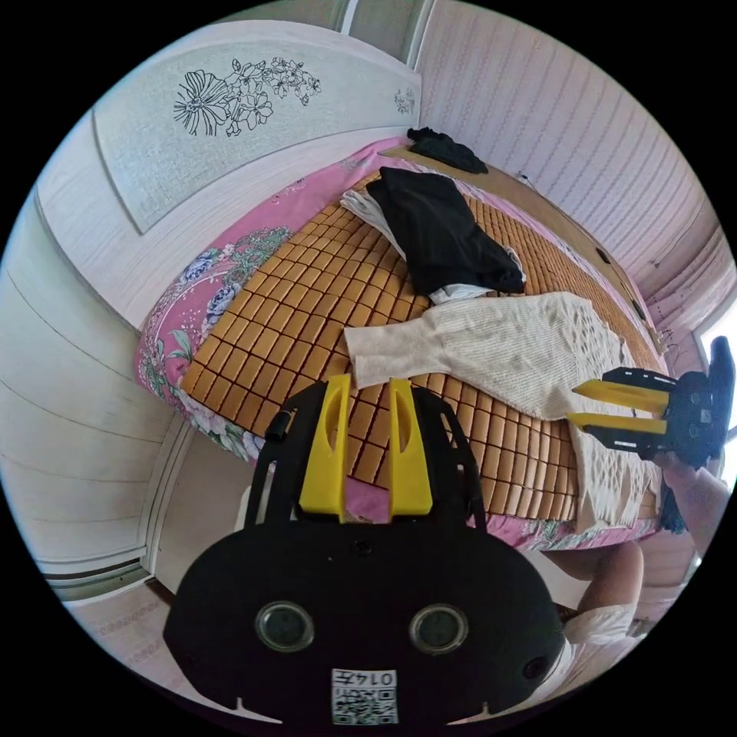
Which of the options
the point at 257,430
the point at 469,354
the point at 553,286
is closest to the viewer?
the point at 257,430

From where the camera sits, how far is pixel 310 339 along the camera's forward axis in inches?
10.13

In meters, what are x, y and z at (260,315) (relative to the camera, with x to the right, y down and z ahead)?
(-0.145, -0.080, 0.257)

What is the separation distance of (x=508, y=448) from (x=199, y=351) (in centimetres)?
42.8

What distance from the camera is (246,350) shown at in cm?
24.0

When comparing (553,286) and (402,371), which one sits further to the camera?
(553,286)

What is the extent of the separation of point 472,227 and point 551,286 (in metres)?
0.278

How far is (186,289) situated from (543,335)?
635 millimetres

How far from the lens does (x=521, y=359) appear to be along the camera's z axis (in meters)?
0.290

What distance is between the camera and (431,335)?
27.8cm

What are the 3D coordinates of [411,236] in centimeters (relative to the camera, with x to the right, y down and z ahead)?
(6.7, -23.1, 31.1)

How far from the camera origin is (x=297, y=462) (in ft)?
0.235

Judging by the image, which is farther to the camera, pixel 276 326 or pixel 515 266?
pixel 515 266

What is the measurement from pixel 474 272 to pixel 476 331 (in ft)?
0.350

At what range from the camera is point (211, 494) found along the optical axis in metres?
0.632

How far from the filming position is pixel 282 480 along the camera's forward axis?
0.066 m

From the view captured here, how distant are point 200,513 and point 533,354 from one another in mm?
1159

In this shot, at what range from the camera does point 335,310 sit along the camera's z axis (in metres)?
0.277

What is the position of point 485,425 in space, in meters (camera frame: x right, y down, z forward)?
(0.149, 0.064, 0.253)

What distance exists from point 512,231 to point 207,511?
58.50 inches

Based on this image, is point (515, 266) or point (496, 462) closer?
point (496, 462)

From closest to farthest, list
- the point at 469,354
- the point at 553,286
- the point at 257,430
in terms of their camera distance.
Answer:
the point at 257,430
the point at 469,354
the point at 553,286

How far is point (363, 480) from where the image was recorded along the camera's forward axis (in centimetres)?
21.2
